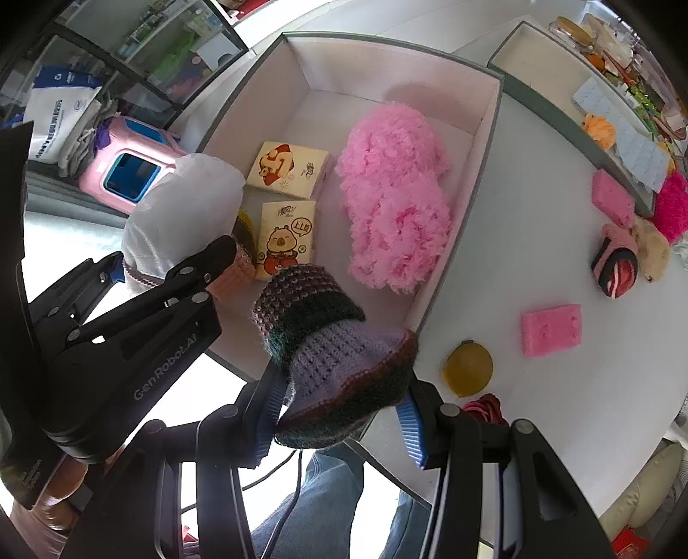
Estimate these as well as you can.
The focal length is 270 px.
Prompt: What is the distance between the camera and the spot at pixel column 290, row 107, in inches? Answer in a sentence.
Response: The camera is separated from the spot at pixel column 290, row 107 by 8.6 in.

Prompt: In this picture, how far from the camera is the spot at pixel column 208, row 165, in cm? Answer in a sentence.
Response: From the viewpoint of this photo, the spot at pixel column 208, row 165 is 11.4 cm away.

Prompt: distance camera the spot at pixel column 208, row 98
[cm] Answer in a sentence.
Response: Along the camera's viewing axis, the spot at pixel column 208, row 98 is 86.8 cm out.

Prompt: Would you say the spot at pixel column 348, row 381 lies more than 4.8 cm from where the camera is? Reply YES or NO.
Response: YES

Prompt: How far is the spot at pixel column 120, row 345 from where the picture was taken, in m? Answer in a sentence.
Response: The camera sees the spot at pixel column 120, row 345 at a depth of 0.066 m.

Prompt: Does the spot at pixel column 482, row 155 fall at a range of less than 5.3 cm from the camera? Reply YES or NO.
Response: NO

